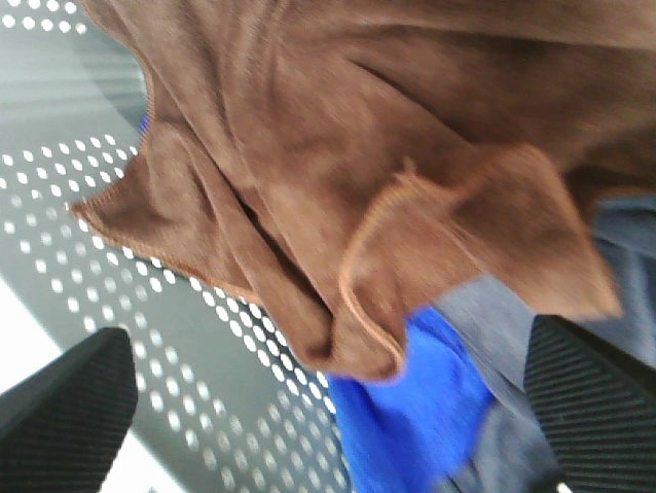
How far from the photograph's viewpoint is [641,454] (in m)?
0.08

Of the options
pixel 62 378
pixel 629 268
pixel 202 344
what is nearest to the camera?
pixel 62 378

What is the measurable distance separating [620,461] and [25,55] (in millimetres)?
280

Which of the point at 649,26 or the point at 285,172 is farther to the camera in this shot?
the point at 285,172

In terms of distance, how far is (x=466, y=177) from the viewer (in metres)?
0.17

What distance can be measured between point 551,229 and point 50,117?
0.24 meters

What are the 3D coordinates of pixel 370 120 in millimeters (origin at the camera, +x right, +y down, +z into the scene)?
(18, -52, 208)

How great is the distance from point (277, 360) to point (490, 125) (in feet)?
0.51

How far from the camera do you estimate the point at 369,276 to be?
0.696 ft

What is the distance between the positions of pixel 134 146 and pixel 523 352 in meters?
0.23

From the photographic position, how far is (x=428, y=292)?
0.777ft

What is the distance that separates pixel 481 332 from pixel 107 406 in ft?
0.57

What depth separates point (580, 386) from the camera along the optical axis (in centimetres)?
10.1

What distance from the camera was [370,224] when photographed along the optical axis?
174 mm

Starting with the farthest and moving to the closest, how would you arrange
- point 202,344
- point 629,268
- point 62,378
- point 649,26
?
point 202,344 > point 629,268 > point 649,26 > point 62,378

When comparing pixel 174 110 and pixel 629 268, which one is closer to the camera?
pixel 629 268

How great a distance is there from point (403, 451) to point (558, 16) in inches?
7.94

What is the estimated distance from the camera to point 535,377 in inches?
4.68

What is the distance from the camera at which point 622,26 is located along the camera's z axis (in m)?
0.18

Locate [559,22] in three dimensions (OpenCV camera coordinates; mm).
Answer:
(83, -80, 181)

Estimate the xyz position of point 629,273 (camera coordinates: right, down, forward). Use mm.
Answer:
(120, 11, 205)

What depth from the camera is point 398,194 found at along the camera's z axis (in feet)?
0.52
